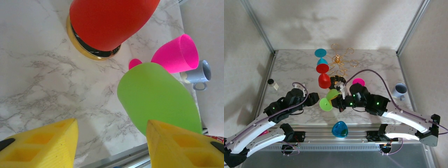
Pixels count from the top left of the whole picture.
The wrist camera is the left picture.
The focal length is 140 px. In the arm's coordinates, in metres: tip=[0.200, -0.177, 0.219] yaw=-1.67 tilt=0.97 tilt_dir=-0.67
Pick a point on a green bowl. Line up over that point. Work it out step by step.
Green bowl: at (157, 98)
Spot straight below the gripper: (44, 120)
Gap right in the picture ≈ 0.066 m
Gap up in the picture ≈ 0.027 m
Picture right, in the arm's axes = (cos(yaw), sin(yaw)) = (cos(-1.67), sin(-1.67)) = (-0.099, -0.995)
Picture up, in the arm's axes = (-sin(yaw), cos(yaw)) = (0.995, -0.099)
Move = gap right × picture right + gap up × picture up = 0.066 × (-0.099, -0.995) + 0.027 × (0.995, -0.099) = (0.020, -0.068) m
Target = tip + move = (0.200, -0.177) + (0.020, -0.068) = (0.220, -0.245) m
Distance to move = √(0.020² + (-0.068)²) = 0.071 m
Lined up to begin with (within 0.02 m)? 0.071 ≥ 0.02, so no
